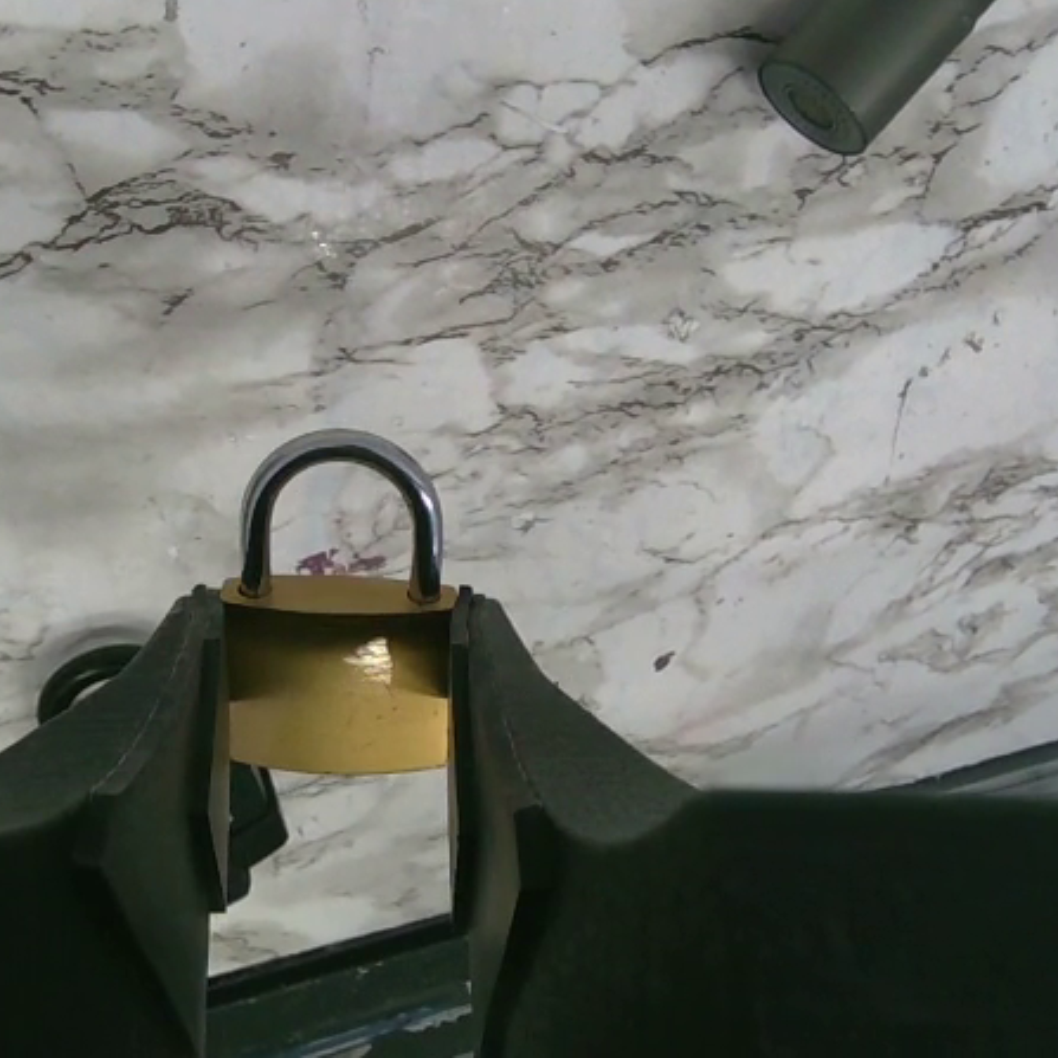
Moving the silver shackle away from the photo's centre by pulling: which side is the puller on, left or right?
Left.
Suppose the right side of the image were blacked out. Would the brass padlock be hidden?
No.
